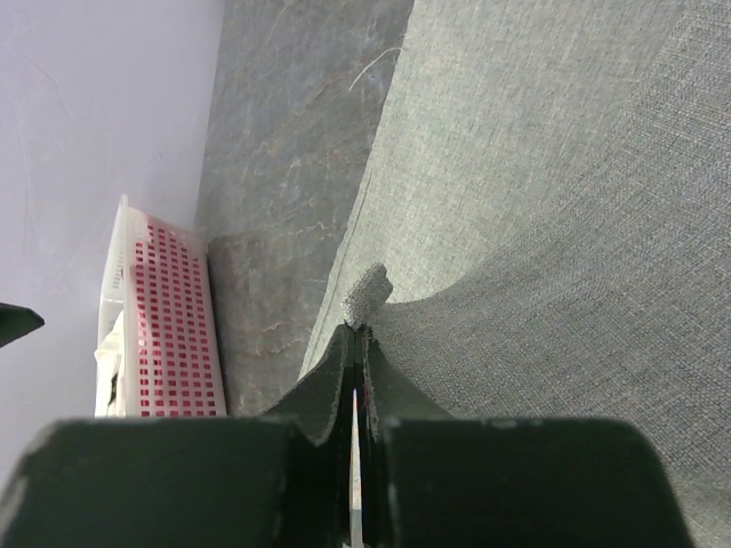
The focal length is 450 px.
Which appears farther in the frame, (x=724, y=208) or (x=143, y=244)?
(x=143, y=244)

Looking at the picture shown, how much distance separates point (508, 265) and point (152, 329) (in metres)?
0.392

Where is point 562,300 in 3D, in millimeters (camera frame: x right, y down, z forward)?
(76, 10, 169)

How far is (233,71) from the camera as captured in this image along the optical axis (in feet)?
1.835

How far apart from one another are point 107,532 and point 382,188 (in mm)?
264

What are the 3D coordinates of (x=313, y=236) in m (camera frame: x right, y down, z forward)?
(-0.040, -0.030, 0.355)

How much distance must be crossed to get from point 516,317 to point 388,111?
16.8 centimetres

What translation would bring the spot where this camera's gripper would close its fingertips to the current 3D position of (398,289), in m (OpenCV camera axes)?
(0.022, -0.012, 0.114)

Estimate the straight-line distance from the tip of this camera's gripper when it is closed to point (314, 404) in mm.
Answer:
65

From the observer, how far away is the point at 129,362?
1.400 ft

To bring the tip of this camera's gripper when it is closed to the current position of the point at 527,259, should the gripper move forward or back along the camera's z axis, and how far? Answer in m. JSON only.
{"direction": "forward", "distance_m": 0.038}

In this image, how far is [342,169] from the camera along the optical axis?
1.075 feet

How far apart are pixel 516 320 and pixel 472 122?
0.354 ft

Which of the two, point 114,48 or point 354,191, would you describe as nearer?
point 354,191

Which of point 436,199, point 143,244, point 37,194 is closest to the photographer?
point 436,199

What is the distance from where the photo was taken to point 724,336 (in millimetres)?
131

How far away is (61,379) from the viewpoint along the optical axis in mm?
678

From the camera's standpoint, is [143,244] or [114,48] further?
[114,48]

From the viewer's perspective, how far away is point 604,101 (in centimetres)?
17.1

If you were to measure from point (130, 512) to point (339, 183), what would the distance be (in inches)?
12.17

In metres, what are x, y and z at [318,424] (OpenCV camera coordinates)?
(-0.007, 0.025, 0.073)

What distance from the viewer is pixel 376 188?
0.288m

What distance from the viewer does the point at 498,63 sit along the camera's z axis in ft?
0.704

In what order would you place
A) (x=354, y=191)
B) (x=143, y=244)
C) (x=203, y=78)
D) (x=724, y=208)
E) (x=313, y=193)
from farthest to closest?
1. (x=203, y=78)
2. (x=143, y=244)
3. (x=313, y=193)
4. (x=354, y=191)
5. (x=724, y=208)

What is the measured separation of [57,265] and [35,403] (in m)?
0.218

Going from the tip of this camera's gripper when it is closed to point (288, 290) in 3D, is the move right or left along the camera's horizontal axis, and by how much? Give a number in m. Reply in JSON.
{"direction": "left", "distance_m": 0.063}

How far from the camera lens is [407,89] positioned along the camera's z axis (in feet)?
0.885
